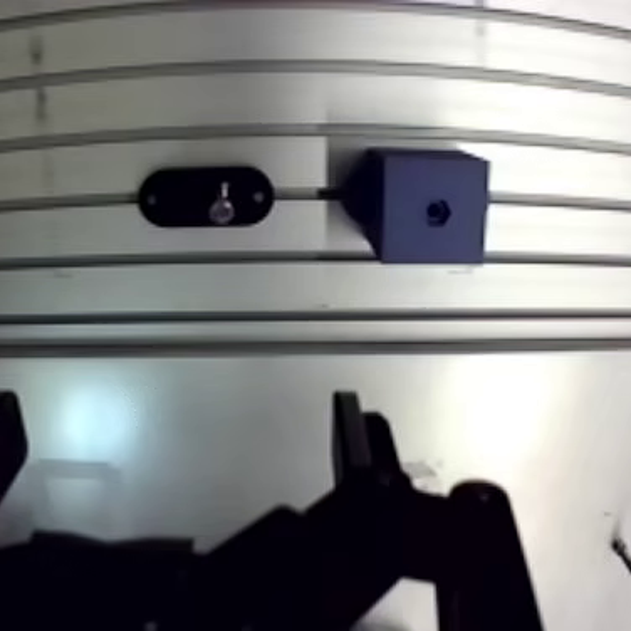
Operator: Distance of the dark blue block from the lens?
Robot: 16.7 inches
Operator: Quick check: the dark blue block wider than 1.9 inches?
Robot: yes
